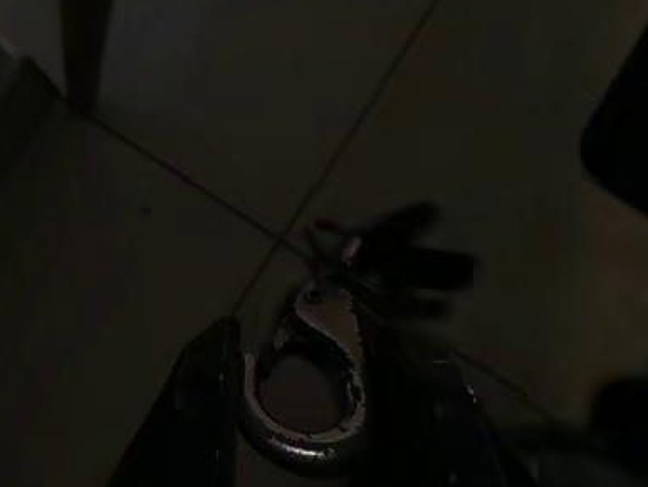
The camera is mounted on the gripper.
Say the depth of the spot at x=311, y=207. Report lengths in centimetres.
67.4 centimeters
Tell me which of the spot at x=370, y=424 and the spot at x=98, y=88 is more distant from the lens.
The spot at x=98, y=88
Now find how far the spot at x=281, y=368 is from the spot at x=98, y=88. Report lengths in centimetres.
61.4 centimeters
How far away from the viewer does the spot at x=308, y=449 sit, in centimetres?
9.2 centimeters
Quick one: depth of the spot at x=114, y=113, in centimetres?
65.3 centimeters
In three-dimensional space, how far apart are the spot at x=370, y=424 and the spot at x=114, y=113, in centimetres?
61.7 centimeters
